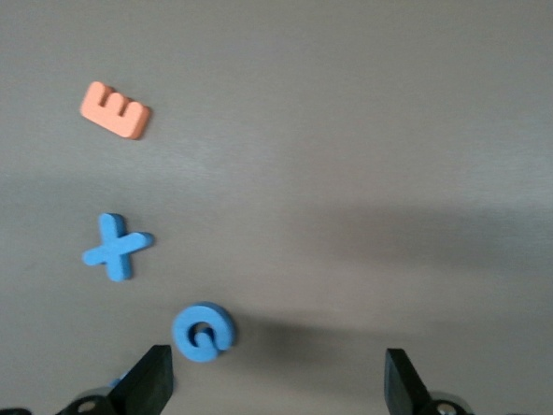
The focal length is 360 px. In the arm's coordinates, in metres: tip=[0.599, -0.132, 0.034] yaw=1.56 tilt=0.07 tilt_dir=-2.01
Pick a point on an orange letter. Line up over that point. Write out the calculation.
Orange letter: at (105, 107)
Spot straight below the gripper: (288, 334)
Offset right in the picture ≈ -0.095 m
Offset up in the picture ≈ 0.127 m
Picture right, in the arm's axes = (cos(yaw), sin(yaw)) = (cos(1.56), sin(1.56)) = (0.011, 1.000)
Picture up, in the arm's axes = (-sin(yaw), cos(yaw)) = (-1.000, 0.011)
Move = offset right × picture right + offset up × picture up = -0.095 × (0.011, 1.000) + 0.127 × (-1.000, 0.011) = (-0.128, -0.094) m
New position = tip + move = (0.599, -0.132) + (-0.128, -0.094) = (0.471, -0.226) m
Length of the move = √((-0.128)² + (-0.094)²) = 0.159 m
Lined up before the move (within 0.02 m)? 0.159 ≥ 0.02, so no
